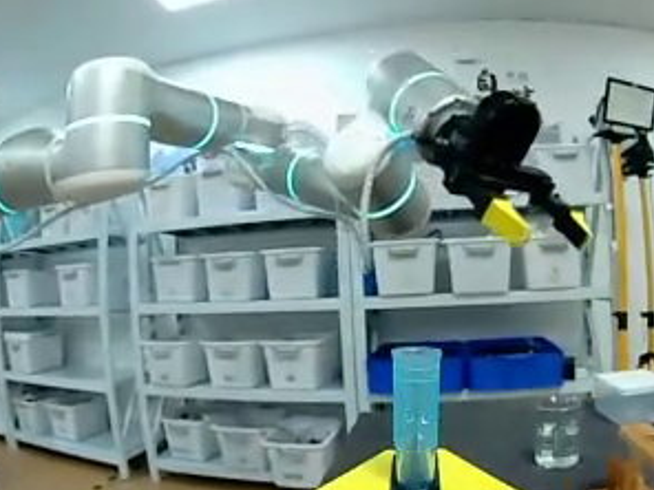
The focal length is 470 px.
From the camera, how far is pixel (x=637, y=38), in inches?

Around 90.7 inches

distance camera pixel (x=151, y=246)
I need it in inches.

Around 107.6 inches

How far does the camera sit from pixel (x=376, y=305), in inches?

Around 78.4 inches

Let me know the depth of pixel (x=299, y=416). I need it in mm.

Around 2307 millimetres

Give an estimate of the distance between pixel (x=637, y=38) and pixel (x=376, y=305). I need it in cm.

Around 239.8 centimetres

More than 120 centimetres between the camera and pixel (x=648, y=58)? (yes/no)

Yes

